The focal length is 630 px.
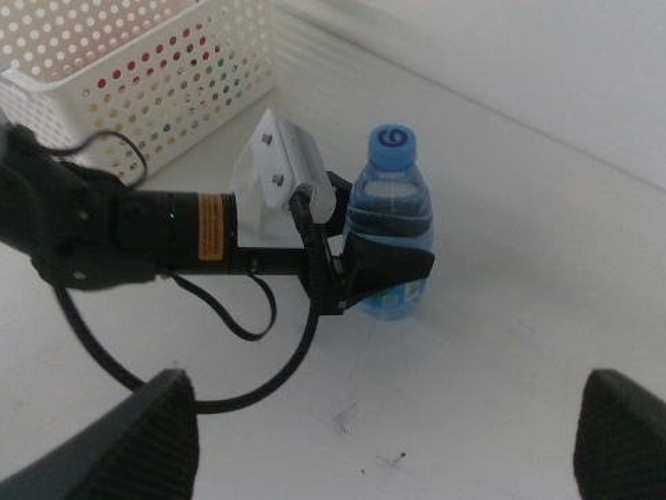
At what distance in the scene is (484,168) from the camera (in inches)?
24.84

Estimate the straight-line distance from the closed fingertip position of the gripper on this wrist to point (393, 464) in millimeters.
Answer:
347

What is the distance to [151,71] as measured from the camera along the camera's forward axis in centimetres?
56.2

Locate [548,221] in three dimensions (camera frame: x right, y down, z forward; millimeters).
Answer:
(202, -27, 583)

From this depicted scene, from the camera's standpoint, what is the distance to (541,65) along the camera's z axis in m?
0.617

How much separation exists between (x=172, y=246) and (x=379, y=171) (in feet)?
0.460

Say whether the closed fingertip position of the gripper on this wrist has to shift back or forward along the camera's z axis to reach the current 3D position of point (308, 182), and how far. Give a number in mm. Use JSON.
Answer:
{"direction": "forward", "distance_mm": 246}

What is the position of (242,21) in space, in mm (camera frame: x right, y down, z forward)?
(-88, -222, 617)

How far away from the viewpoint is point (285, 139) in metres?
0.381

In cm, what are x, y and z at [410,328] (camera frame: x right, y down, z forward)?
(6.3, 6.4, 51.4)

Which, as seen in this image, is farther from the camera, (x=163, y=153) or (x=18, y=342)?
(x=163, y=153)

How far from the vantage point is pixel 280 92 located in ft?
2.375

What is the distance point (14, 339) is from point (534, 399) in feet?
1.379

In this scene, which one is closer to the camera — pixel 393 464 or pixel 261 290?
pixel 393 464

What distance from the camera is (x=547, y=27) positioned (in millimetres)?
587

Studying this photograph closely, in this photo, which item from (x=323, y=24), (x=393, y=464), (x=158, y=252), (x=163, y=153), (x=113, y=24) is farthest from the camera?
(x=323, y=24)

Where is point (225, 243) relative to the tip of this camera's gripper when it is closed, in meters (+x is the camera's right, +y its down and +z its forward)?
(-0.078, -0.035, 0.277)

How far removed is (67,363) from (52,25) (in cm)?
34.9

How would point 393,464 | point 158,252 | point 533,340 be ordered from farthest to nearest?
point 533,340, point 393,464, point 158,252

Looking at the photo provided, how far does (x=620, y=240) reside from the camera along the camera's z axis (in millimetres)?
567

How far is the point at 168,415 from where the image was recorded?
102 mm

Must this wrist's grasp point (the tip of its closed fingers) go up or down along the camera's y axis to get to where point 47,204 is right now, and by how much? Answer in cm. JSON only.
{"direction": "up", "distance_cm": 5.5}

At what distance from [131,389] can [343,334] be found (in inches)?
6.60

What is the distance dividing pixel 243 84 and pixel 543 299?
1.240ft

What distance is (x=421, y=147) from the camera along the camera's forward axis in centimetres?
65.4

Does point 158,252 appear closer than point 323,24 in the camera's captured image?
Yes

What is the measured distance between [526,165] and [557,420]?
0.273m
